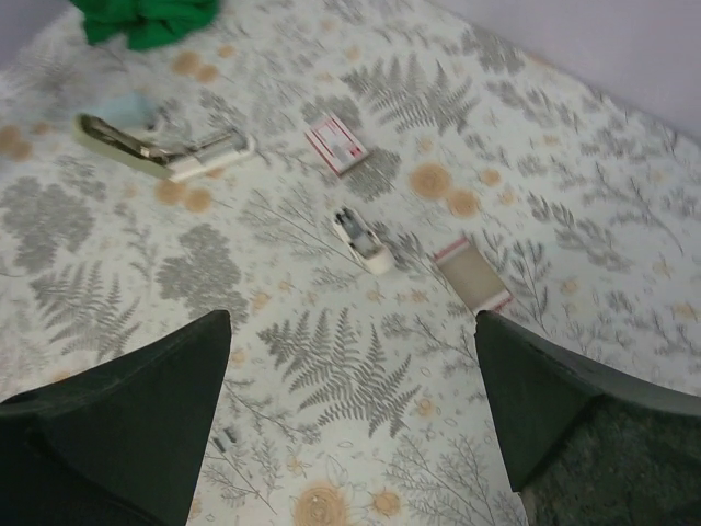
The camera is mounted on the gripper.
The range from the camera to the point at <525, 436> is 4.2 in.
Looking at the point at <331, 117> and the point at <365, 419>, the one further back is the point at <331, 117>.
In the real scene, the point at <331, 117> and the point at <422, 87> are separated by 4.1 in, point to point.
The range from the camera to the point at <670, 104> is 15.1 in.
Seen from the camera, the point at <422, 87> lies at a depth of 18.2 in.
